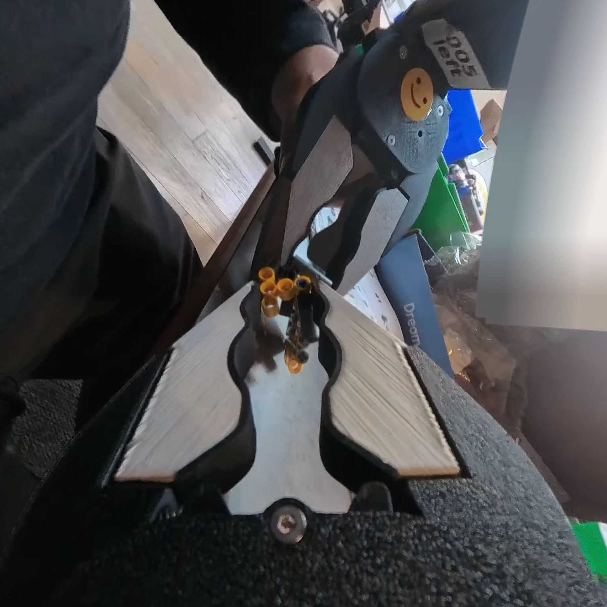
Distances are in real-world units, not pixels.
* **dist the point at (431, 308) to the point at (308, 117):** 10.0 inches
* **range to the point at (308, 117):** 6.4 inches
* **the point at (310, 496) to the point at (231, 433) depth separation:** 4.4 inches
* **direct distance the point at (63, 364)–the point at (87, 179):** 5.7 inches
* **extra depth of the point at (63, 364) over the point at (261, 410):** 3.1 inches
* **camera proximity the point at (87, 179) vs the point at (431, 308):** the point at (87, 179)
